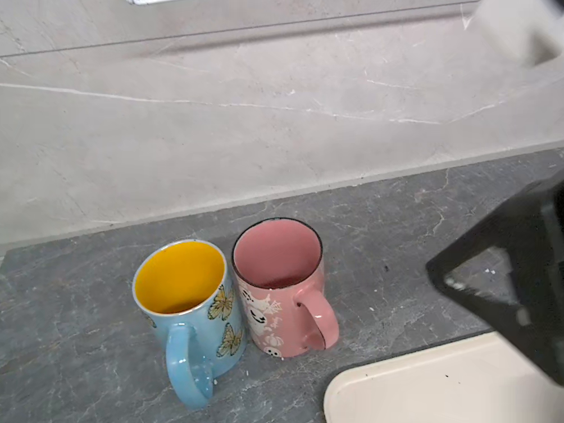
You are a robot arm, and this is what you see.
* **the glossy pink ceramic mug located at x=291, y=318 real width (inches):** 3
* **distance between the cream plastic tray located at x=399, y=405 and the glossy pink ceramic mug located at x=291, y=318 (inches):** 5
* **the cream plastic tray located at x=399, y=405 z distance from camera (inches):** 15
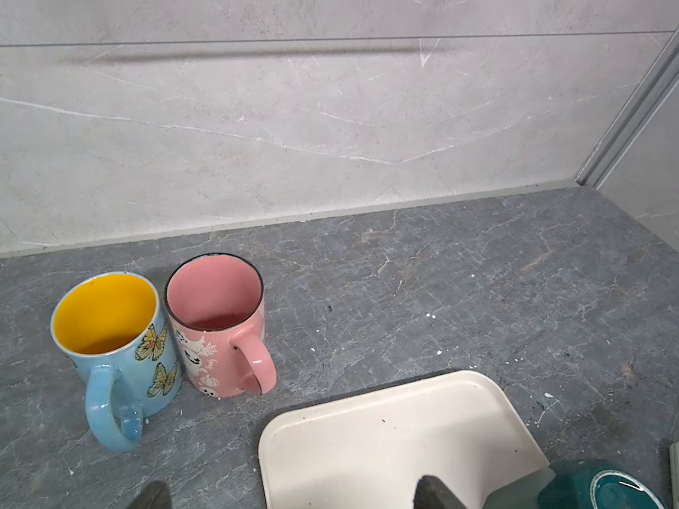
* **distance between the glossy pink ceramic mug located at x=214, y=294 and the cream plastic tray located at x=348, y=454 (inches):** 8
* **the cream plastic tray located at x=348, y=454 z distance from camera (inches):** 14
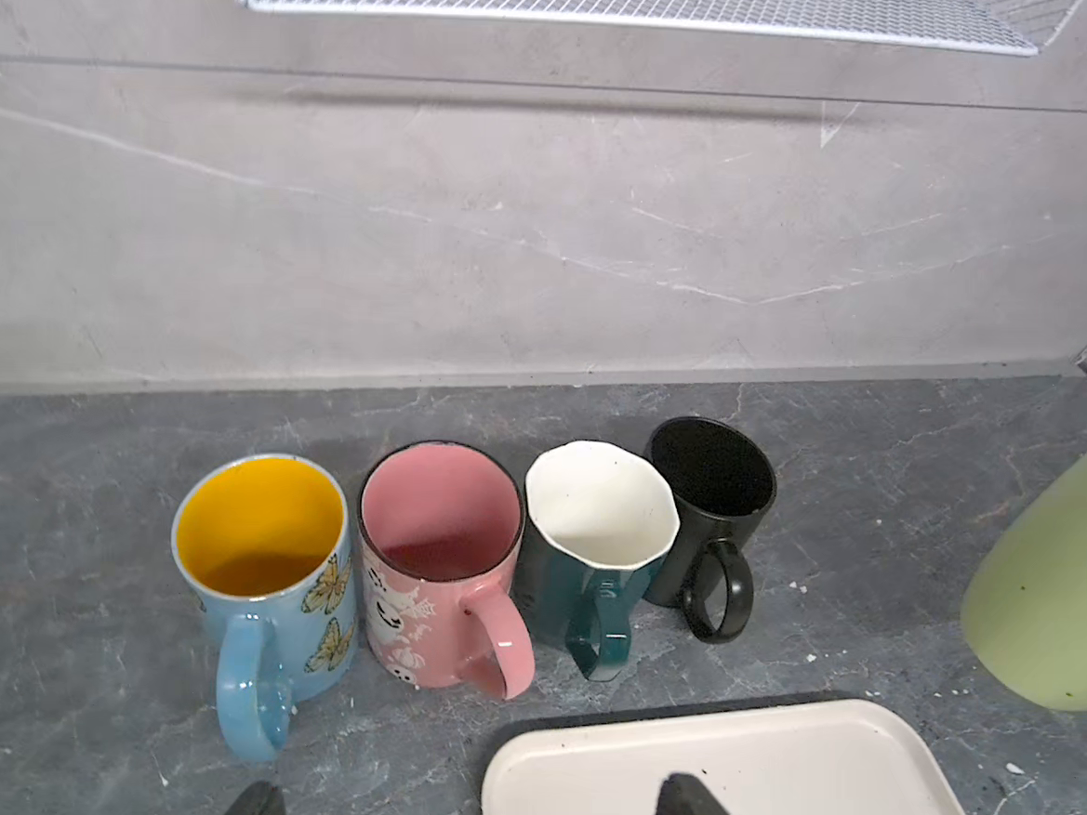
* **distance between the pink mug located at x=438, y=496 and the blue butterfly mug located at x=258, y=538 (inches):** 4
* **the black mug located at x=717, y=468 z distance from camera (inches):** 17
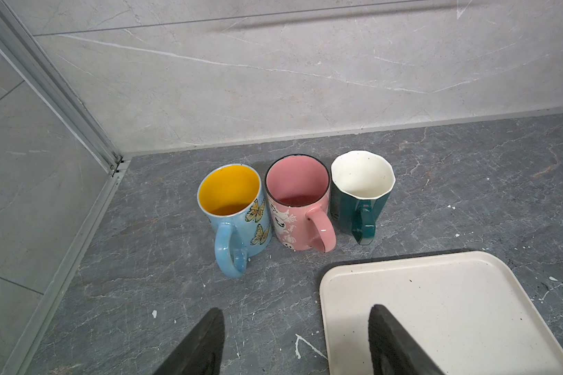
* **distance between the blue handle located at x=233, y=267 and the mug located at x=231, y=194 (inches):** 4
* **the blue handle located at x=233, y=267 z distance from camera (inches):** 11
